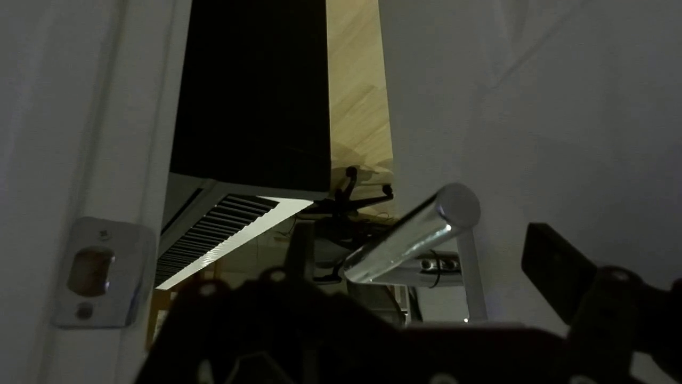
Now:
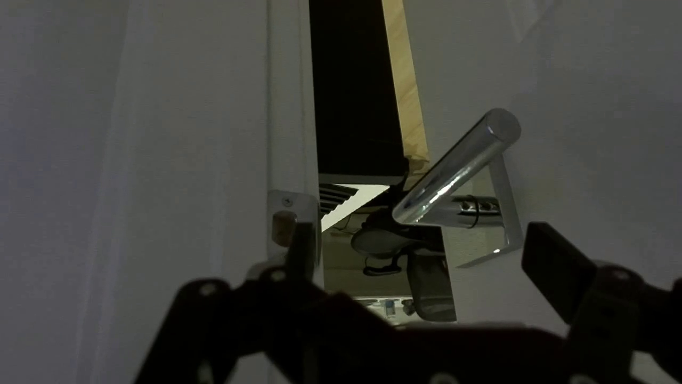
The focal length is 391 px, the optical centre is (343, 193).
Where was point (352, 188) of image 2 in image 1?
[271, 200]
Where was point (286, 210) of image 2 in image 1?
[100, 246]
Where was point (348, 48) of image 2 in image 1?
[279, 48]
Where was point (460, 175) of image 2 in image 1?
moved
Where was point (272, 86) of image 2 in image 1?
[112, 79]
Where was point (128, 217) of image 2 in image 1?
out of view
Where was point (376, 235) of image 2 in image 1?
[318, 244]
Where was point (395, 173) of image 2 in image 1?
[320, 189]
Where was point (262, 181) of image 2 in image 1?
[64, 205]
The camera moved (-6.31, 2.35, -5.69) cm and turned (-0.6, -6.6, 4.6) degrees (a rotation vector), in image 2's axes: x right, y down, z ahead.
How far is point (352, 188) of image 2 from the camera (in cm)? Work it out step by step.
Same point in image 1: (271, 200)
Lens distortion: small
With the camera's turn undone = (271, 200) rotated by (0.6, 6.6, -4.6) degrees = (317, 200)
Parallax in x = 317 − 352 = -35 px
Pixels from centre = 317 − 343 = -26 px
Depth = (focal length × move right − pixels from centre × move ahead) ÷ parallax = (391 × (-6.31) − (-26) × (-5.69)) ÷ (-35) = (-2467.21 − 147.94) ÷ (-35) = -2615.15 ÷ (-35) = 74.7 cm
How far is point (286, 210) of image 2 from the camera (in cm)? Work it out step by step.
Same point in image 1: (100, 246)
Lens distortion: small
With the camera's turn undone = (100, 246) rotated by (0.6, 6.6, -4.6) degrees = (163, 255)
Parallax in x = 163 − 286 = -123 px
Pixels from centre = 163 − 343 = -180 px
Depth = (focal length × move right − pixels from centre × move ahead) ÷ parallax = (391 × (-6.31) − (-180) × (-5.69)) ÷ (-123) = (-2467.21 − 1024.2) ÷ (-123) = -3491.41 ÷ (-123) = 28.4 cm
